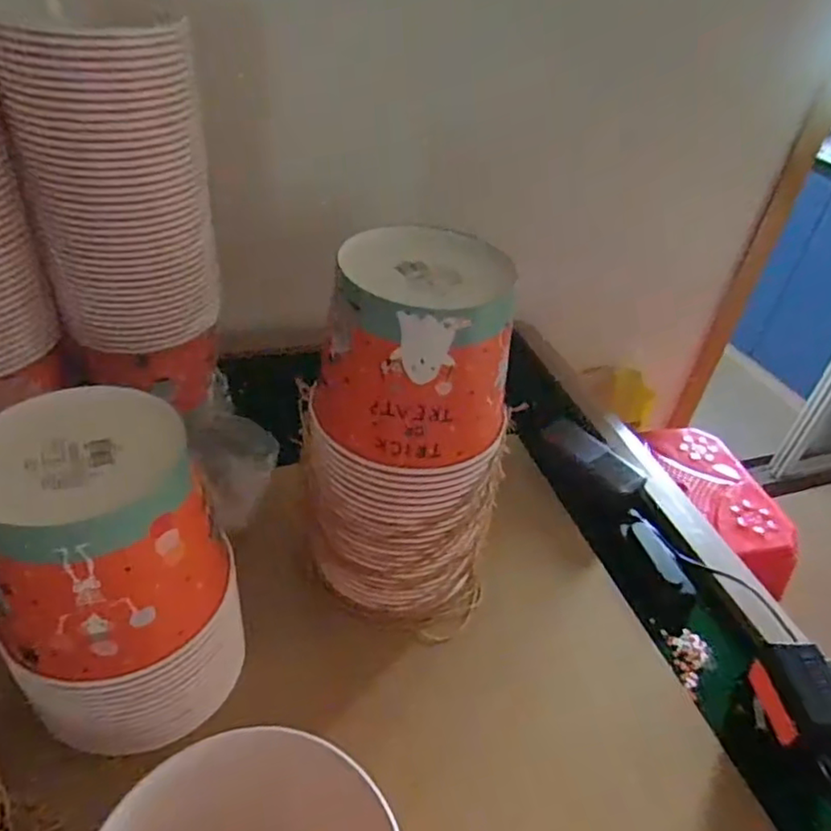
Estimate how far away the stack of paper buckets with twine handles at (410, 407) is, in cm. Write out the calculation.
Opposite edges: (432, 227), (373, 614)
True size ≈ 33.4 cm
Size in pixels = sqrt((432 - 373)^2 + (614 - 227)^2) = 391 px
Focal length ≈ 630 px
Depth = focal length * true size / size in pixels = 630 * 33.4 / 391 = 53.8 cm
